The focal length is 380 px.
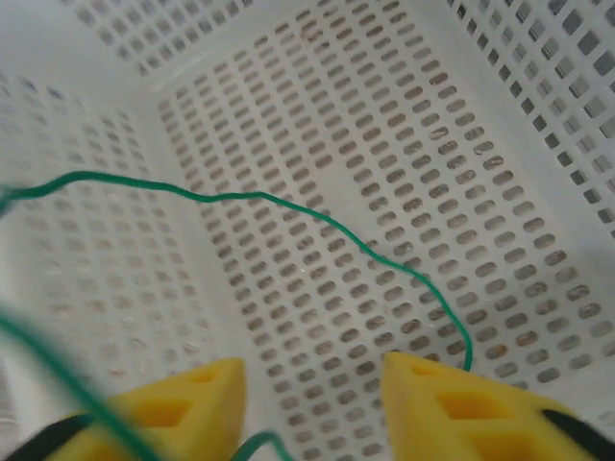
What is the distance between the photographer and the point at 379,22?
0.225m

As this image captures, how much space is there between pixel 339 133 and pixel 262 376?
0.147 m

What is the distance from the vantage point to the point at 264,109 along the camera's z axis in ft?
0.770

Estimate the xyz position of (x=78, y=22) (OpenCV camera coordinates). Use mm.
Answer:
(-129, -117, 208)

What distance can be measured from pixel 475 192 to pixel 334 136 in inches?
3.30

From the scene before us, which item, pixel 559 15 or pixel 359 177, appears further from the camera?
pixel 359 177

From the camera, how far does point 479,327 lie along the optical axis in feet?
0.621

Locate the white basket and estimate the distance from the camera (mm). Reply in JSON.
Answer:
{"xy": [500, 116], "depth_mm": 194}

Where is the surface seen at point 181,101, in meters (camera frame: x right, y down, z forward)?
(-0.086, -0.087, 0.251)

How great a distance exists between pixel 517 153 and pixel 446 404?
0.535 feet

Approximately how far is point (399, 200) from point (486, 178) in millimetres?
46

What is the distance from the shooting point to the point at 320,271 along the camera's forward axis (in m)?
0.214

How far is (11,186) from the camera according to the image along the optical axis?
0.160m

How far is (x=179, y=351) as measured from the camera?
7.49 inches

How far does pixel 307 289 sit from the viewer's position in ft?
0.698

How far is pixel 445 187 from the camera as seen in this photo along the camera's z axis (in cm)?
20.2

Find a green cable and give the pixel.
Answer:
(288, 205)

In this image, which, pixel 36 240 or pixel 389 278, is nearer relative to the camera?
pixel 36 240

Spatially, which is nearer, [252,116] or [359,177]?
[359,177]
